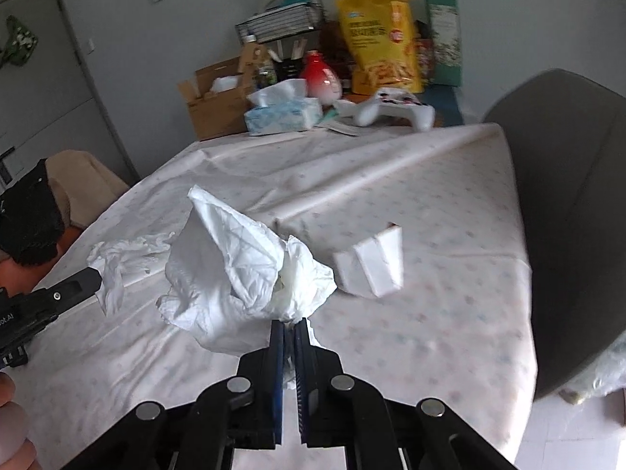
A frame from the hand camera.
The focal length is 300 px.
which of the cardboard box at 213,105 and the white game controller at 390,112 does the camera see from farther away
The cardboard box
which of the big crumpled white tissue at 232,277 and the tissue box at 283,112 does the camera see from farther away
The tissue box
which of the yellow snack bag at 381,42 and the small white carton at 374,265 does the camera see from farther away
The yellow snack bag
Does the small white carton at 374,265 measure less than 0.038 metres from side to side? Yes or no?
No
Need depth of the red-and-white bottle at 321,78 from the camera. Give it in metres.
0.593 metres
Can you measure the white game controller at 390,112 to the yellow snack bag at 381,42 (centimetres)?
27.7 centimetres
